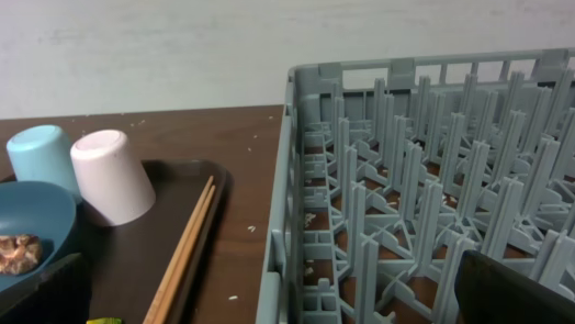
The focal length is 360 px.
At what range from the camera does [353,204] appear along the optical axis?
0.261 m

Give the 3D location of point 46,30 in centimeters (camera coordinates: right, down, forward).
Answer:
(-39.7, -21.7, 56.3)

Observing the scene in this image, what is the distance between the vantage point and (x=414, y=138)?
462 millimetres

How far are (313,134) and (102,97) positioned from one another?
1.310ft

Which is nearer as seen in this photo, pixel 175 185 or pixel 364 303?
pixel 364 303

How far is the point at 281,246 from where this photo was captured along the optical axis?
0.648 ft

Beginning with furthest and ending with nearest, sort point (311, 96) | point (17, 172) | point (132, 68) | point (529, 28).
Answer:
point (132, 68)
point (529, 28)
point (311, 96)
point (17, 172)

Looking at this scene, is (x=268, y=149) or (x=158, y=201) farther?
(x=268, y=149)

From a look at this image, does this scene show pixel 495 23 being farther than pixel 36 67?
No

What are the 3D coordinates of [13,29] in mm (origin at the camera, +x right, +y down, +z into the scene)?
(-455, -221, 565)

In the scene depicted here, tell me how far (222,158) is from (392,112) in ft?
0.734

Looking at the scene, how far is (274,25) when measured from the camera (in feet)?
1.779

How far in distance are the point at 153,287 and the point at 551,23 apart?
2.042 ft

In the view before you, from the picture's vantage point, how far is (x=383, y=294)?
26.0 centimetres

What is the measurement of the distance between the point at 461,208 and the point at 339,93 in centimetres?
21.5

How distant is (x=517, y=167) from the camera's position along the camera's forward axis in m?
0.373

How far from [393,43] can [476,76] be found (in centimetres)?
16.1

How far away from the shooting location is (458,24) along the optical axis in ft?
1.729

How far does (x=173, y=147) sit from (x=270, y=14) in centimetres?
24.7

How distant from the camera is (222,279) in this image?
303mm

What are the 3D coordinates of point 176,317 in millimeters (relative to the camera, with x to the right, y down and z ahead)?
(-85, 118, 270)

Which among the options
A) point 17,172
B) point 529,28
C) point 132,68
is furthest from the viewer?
point 132,68

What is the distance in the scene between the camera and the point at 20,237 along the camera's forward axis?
1.069 ft
